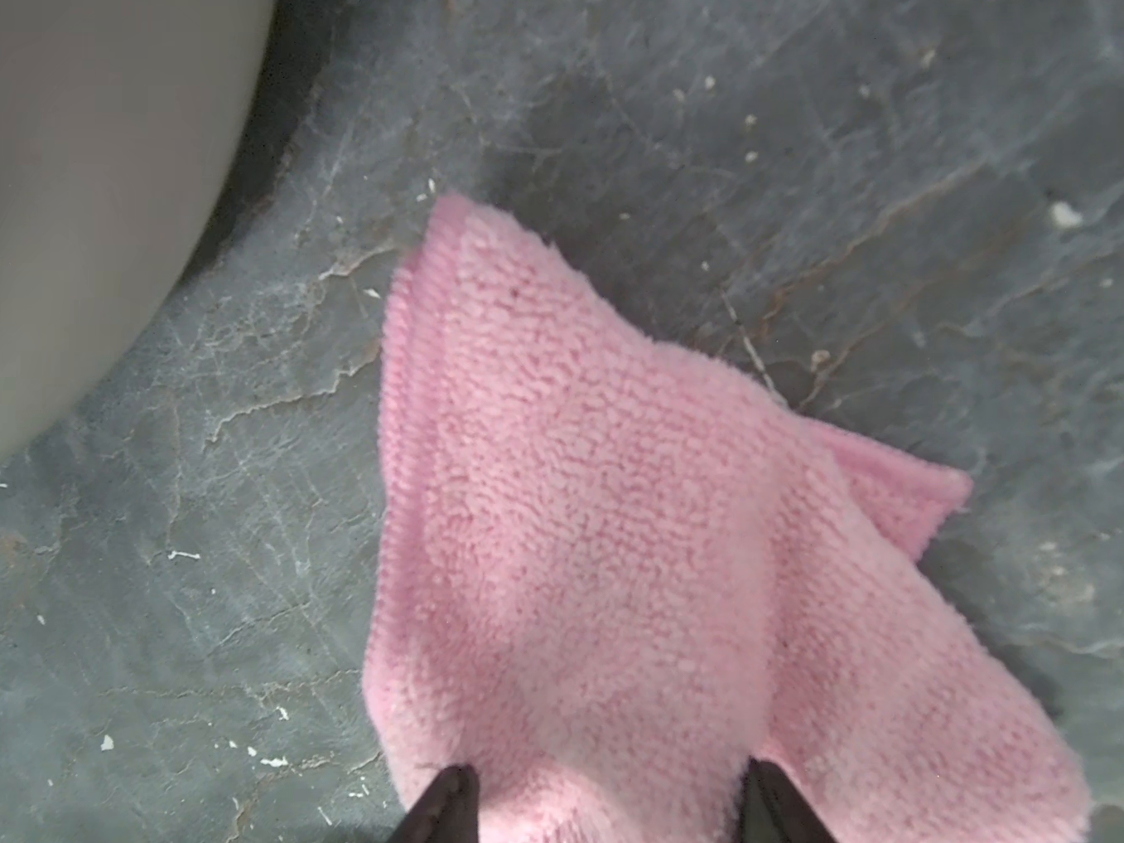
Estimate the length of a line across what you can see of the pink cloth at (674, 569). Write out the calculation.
Real size ~ 11.5 cm
Endpoints: (363, 692), (942, 465)
Apparent size = sqrt((942 - 363)**2 + (692 - 465)**2) = 622 px
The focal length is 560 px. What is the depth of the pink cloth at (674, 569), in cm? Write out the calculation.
Depth = focal length * real size / apparent size = 560 * 11.5 / 622 = 10.4 cm
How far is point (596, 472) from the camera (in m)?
0.100
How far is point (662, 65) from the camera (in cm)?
10.0
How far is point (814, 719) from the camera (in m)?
0.100
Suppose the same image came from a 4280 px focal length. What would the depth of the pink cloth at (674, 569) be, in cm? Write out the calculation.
Depth = focal length * real size / apparent size = 4280 * 11.5 / 622 = 79.1 cm
